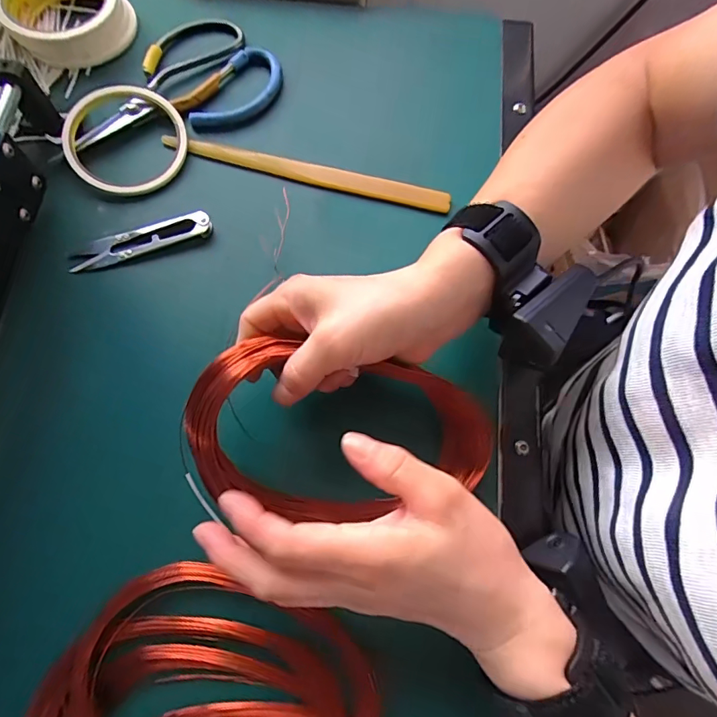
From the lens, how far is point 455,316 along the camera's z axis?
25.0cm

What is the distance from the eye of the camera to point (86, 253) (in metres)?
0.34

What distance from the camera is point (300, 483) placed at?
292 millimetres

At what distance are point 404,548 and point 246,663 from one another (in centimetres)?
13.6

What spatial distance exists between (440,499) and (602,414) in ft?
0.40

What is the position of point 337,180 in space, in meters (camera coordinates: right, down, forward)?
(-0.017, -0.136, 0.355)

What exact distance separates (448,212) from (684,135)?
0.487ft

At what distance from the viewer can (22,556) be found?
0.29 m

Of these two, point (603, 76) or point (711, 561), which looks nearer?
point (711, 561)

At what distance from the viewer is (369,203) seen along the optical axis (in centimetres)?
36.2

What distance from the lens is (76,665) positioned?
24.1 centimetres

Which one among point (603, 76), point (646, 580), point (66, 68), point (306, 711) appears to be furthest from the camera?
point (66, 68)

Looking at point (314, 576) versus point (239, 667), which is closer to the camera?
point (314, 576)

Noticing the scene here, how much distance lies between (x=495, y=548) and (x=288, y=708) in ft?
0.50

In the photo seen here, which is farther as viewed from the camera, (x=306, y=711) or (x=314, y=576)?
(x=306, y=711)

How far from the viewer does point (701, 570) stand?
0.19m

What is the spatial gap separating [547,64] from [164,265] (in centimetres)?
130.4

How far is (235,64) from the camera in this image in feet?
1.26

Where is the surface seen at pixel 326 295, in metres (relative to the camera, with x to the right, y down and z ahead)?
(-0.017, -0.033, 0.244)

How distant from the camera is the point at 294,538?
0.640 ft

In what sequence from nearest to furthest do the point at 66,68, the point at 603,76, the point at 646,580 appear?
the point at 646,580, the point at 603,76, the point at 66,68

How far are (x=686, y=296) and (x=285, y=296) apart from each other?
199mm

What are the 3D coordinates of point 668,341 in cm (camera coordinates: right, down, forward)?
(14.6, -0.8, 22.0)
